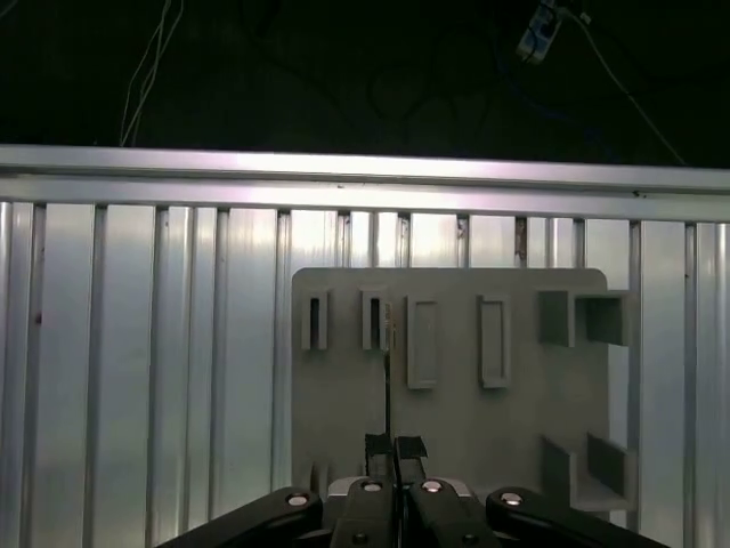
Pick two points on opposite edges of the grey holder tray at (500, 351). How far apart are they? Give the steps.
Actual size ≈ 20.6 cm
Edges: (292, 389), (607, 389)
Apparent size = 607 - 292 = 315 px
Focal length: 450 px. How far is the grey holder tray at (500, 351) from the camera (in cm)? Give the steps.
Depth = focal length × actual size / apparent size = 450 × 20.6 / 315 = 29.4 cm
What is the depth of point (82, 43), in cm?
113.0
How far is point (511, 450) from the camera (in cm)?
29.1
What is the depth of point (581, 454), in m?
0.29
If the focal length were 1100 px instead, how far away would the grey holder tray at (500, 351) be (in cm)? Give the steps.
Depth = focal length × actual size / apparent size = 1100 × 20.6 / 315 = 71.9 cm
